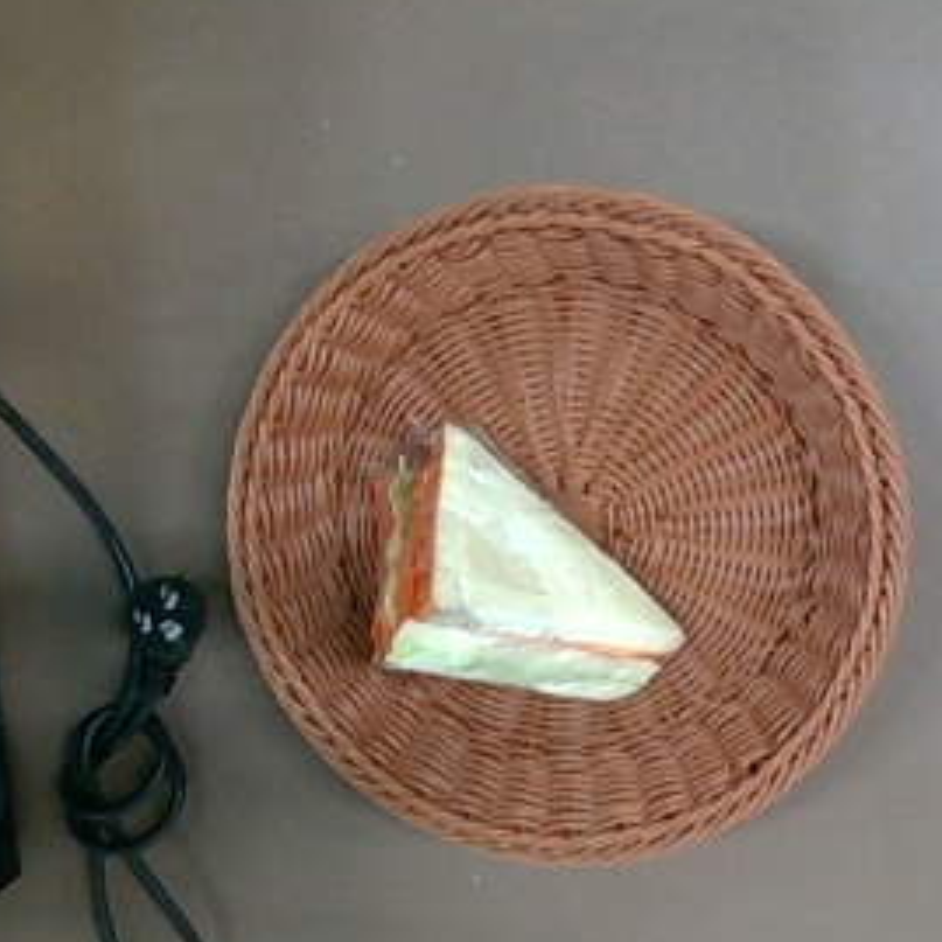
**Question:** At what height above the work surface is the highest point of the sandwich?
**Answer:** 129 millimetres.

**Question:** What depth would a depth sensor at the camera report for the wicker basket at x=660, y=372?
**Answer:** 602 millimetres.

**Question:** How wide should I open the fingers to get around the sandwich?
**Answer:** 126 millimetres.

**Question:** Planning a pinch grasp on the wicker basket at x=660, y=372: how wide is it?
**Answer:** 287 millimetres.

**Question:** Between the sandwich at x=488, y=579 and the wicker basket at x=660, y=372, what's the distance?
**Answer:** 133 millimetres.

